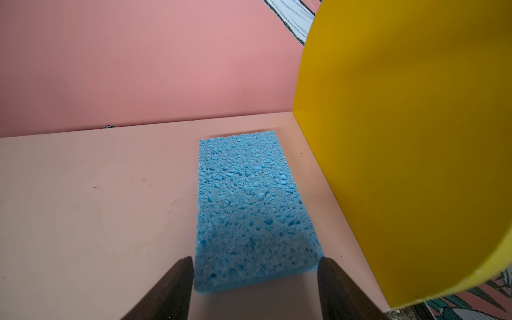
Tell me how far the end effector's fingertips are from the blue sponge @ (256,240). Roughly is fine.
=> 2 cm
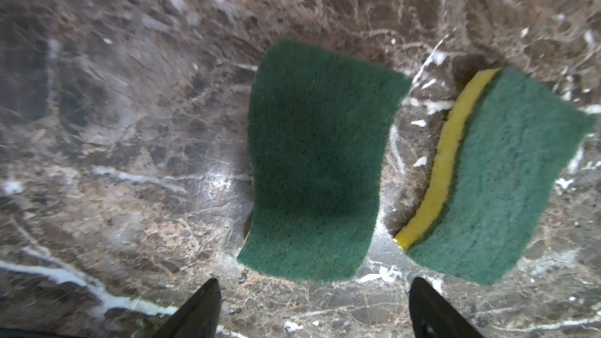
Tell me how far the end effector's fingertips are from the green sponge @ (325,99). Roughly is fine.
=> 8 cm
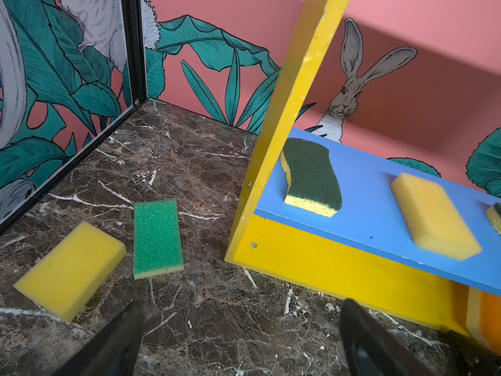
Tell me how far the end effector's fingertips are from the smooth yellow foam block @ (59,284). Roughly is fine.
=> 28 cm
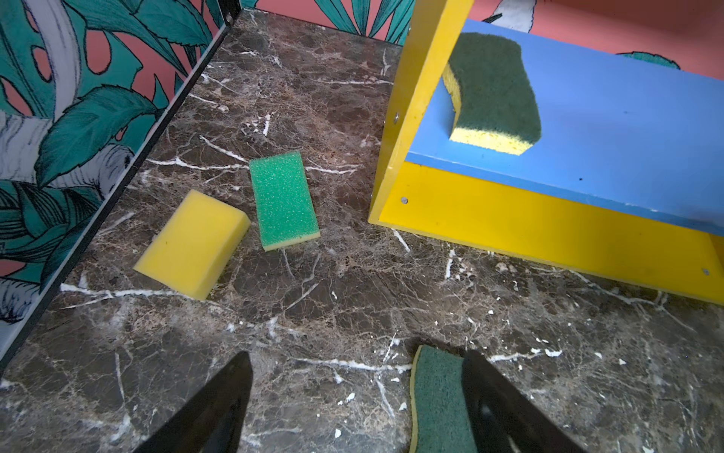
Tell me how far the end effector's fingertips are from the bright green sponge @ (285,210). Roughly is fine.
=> 24 cm
